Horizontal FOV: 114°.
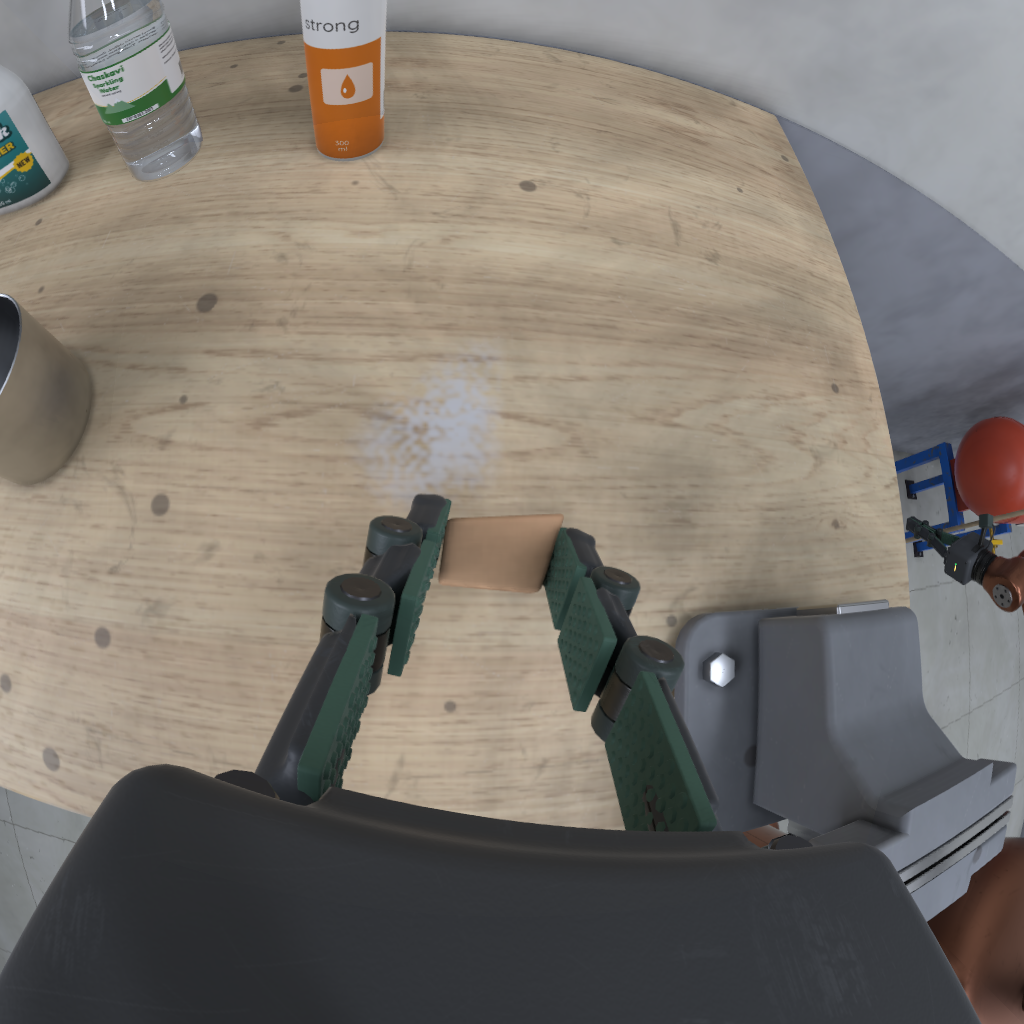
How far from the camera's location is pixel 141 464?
226 millimetres

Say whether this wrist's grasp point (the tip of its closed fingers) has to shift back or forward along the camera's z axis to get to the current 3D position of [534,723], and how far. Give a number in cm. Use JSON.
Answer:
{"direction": "forward", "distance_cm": 6.9}

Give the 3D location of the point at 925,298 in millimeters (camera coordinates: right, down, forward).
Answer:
(756, -390, 671)

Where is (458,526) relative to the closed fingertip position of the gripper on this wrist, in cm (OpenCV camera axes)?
(-1.5, -1.3, 1.3)

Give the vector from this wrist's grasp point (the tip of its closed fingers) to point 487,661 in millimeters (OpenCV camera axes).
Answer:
(-7, 53, 71)

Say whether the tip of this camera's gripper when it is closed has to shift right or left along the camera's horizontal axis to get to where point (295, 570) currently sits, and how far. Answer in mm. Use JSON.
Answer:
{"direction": "left", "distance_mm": 100}

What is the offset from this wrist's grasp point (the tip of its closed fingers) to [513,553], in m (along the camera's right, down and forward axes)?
(0.005, -0.004, 0.015)

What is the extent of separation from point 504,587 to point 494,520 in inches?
0.96

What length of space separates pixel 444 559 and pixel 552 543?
0.130 feet

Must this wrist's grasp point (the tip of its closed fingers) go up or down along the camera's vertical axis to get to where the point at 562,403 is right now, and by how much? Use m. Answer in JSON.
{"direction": "up", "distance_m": 0.077}

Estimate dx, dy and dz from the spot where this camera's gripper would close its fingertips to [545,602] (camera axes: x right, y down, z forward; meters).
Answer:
(0.021, 0.026, 0.082)

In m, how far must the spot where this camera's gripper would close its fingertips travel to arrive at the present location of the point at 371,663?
0.073

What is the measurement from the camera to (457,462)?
0.845ft

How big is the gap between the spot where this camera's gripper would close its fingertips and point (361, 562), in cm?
9.8

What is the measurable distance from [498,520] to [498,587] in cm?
2.4

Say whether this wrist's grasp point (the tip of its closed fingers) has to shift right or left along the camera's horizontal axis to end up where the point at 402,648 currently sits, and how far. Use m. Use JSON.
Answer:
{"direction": "left", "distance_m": 0.022}

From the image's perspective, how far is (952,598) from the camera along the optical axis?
4.690 ft

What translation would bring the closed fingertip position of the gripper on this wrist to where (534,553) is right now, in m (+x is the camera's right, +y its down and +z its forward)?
(0.012, -0.003, 0.016)

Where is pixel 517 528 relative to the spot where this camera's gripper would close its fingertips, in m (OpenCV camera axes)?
(0.006, -0.012, 0.017)

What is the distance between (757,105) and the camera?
0.399 metres
